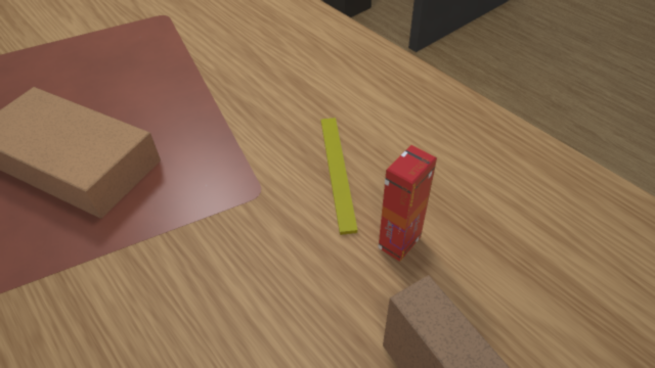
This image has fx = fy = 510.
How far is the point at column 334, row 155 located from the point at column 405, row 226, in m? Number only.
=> 0.105
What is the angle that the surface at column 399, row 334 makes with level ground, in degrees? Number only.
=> 90
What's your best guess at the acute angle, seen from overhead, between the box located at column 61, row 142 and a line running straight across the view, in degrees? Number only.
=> 28
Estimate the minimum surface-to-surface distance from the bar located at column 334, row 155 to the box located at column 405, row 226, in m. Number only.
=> 0.018
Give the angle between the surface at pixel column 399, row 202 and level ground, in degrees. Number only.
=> 90
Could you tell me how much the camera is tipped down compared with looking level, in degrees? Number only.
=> 48
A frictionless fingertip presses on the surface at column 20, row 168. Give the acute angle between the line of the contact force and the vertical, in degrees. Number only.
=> 90
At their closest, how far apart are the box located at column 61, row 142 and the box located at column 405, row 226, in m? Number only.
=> 0.176
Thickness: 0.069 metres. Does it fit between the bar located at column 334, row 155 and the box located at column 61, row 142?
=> yes
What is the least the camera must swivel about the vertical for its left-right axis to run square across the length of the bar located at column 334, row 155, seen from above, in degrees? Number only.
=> 6
